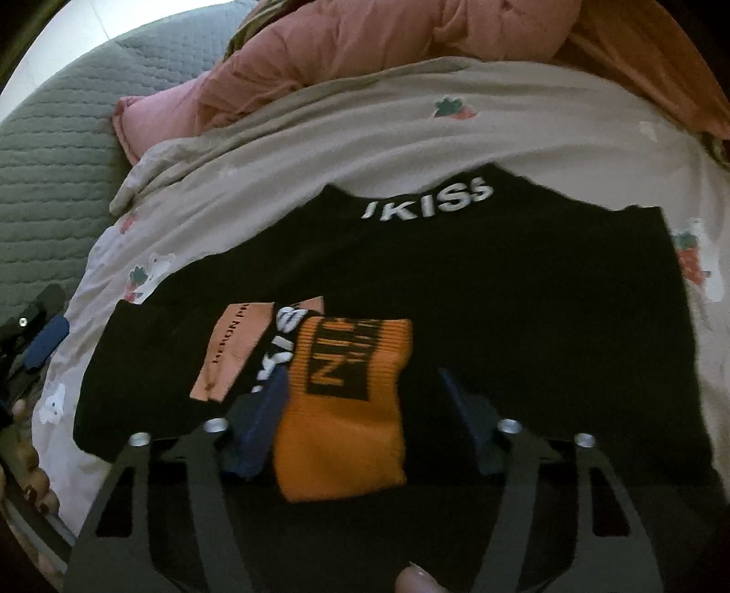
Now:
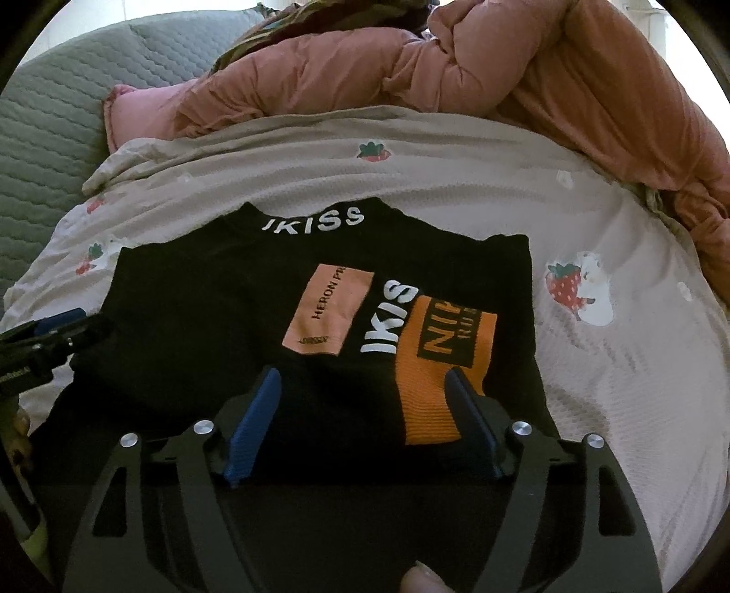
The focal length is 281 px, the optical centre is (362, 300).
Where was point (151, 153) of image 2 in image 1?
[179, 153]
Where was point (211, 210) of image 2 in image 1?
[277, 201]
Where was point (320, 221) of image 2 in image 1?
[442, 200]
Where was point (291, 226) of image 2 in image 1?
[403, 209]
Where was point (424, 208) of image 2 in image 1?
[546, 173]
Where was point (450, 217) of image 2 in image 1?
[576, 183]
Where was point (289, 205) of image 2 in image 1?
[380, 182]
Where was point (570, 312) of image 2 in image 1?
[700, 291]
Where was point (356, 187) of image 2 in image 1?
[460, 152]
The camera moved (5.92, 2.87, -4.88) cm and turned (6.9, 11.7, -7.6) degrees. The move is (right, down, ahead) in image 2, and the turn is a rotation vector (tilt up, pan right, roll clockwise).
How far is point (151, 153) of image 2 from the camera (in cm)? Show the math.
Match in image 1: (179, 153)
Lens distortion: too large to triangulate
Estimated depth ≈ 40.8 cm
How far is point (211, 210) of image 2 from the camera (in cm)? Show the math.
Match in image 1: (277, 201)
Lens distortion: too large to triangulate
Estimated depth ≈ 28.0 cm
